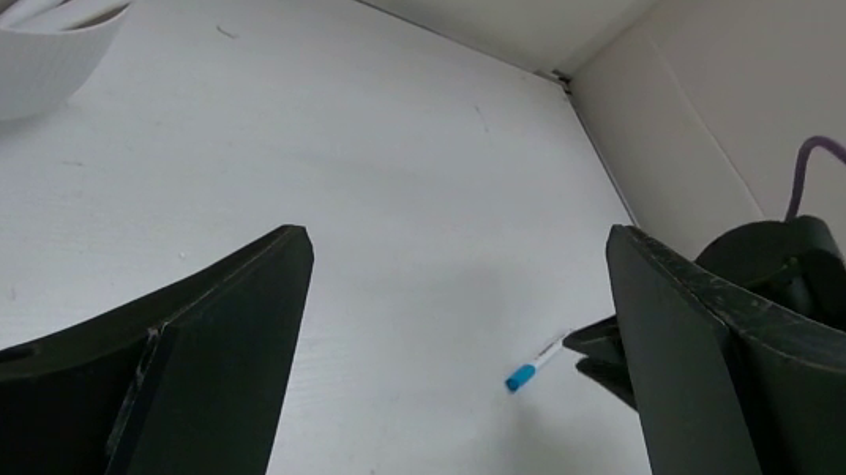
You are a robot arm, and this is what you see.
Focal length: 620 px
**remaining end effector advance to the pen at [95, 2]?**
0.193 meters.

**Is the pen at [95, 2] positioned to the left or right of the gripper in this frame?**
Left.

